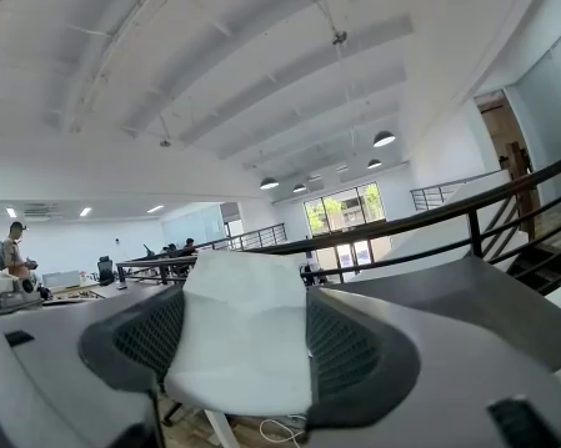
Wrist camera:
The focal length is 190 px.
Checking: how far is the spot at (306, 92) from my camera right now? [cm] Leave out the unit.
395
Quick sanity check: the spot at (185, 92) more than 700 centimetres out from the camera? (yes/no)
No.
how far away is the spot at (251, 164) from the camera in this shot
[cm] Leave out the unit.
652
What's the distance between the spot at (341, 175) and the spot at (251, 164)? [cm] Leave out the unit.
361
quick check: the spot at (341, 175) or the spot at (96, 132) closer to cam?
spot at (96, 132)
Given the spot at (354, 110) and the spot at (292, 59), return the one farther from the camera.
spot at (354, 110)
